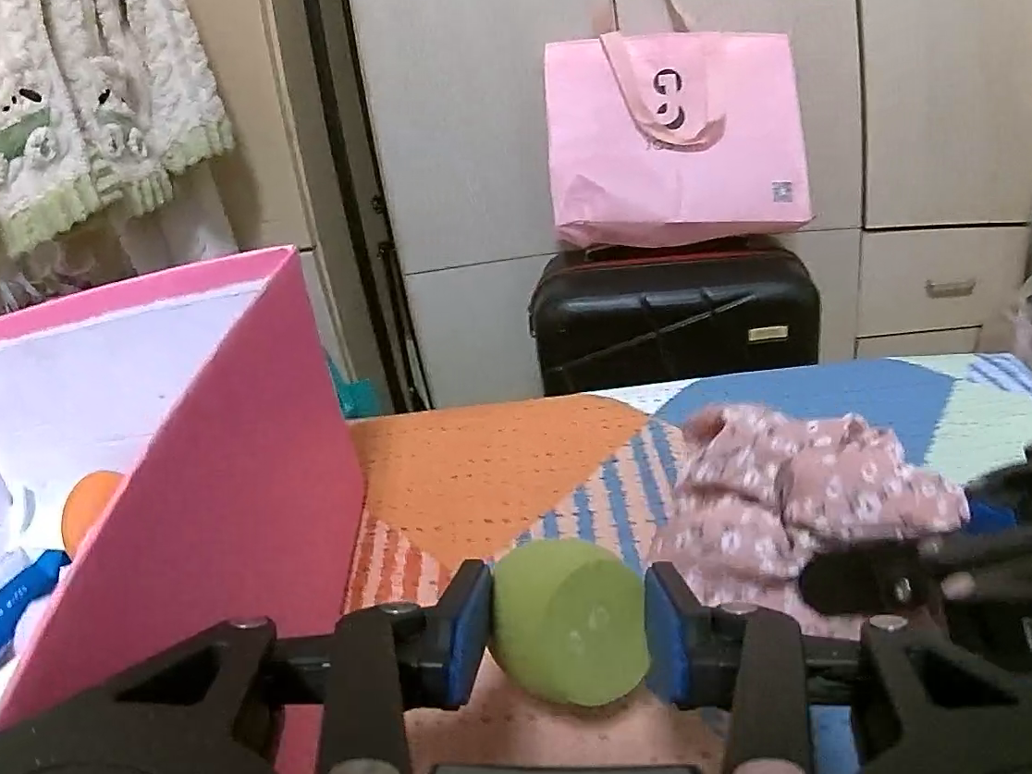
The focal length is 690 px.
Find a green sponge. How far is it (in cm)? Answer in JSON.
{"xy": [566, 603], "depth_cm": 14.4}
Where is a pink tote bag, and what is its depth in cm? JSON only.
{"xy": [674, 135], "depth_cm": 78.2}
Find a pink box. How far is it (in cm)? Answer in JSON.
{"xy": [191, 382], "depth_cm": 14.2}
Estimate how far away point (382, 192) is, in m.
0.955
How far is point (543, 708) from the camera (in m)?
0.188
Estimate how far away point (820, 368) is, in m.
0.336
